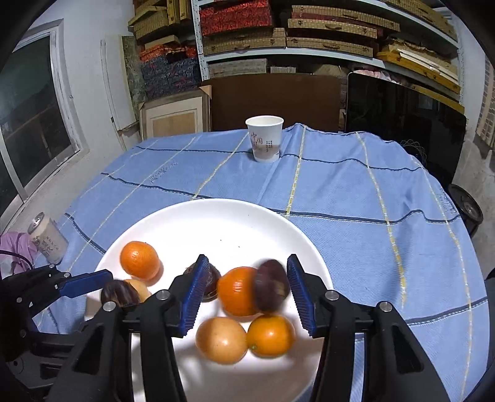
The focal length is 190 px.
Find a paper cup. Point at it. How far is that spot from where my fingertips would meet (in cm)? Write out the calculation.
Where the fingertips would meet: pixel (250, 263), depth ≈ 12.9 cm
Paper cup: pixel (265, 129), depth ≈ 32.0 cm
Forward = object depth - fingertip depth = 32.0 - 12.9 = 19.1 cm
Right of the fingertips ≈ 3.0 cm
Down from the fingertips ≈ -18.3 cm
Total distance = sqrt(forward^2 + right^2 + down^2) = sqrt(19.1^2 + 3.0^2 + (-18.3)^2) = 26.6 cm
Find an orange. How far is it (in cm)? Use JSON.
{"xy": [234, 286], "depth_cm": 14.5}
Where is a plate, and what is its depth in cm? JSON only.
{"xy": [236, 233], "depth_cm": 22.8}
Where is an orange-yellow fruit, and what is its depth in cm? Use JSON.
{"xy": [139, 260], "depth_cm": 16.7}
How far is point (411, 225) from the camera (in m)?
0.203
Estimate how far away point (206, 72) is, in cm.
102.4
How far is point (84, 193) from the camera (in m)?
0.353
